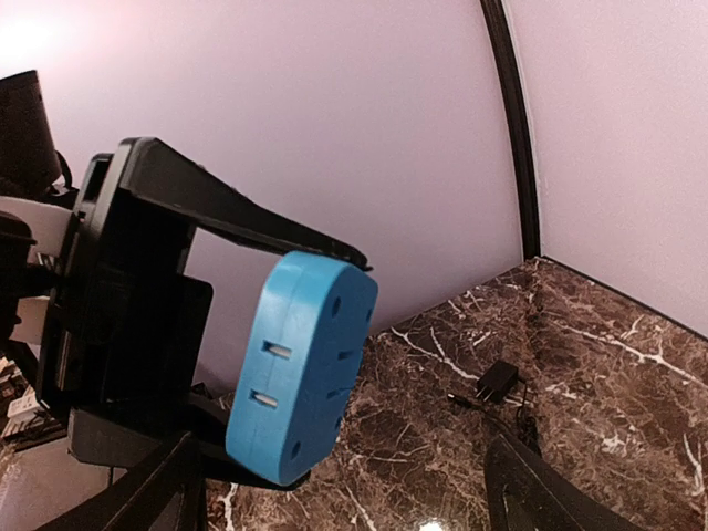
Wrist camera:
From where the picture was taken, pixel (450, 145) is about 64.0 cm away.
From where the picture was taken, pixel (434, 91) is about 59.7 cm away.
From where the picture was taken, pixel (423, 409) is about 46.5 cm away.
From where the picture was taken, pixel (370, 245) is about 65.1 cm away.
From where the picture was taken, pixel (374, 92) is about 56.8 cm away.
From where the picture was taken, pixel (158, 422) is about 11.4 cm away.
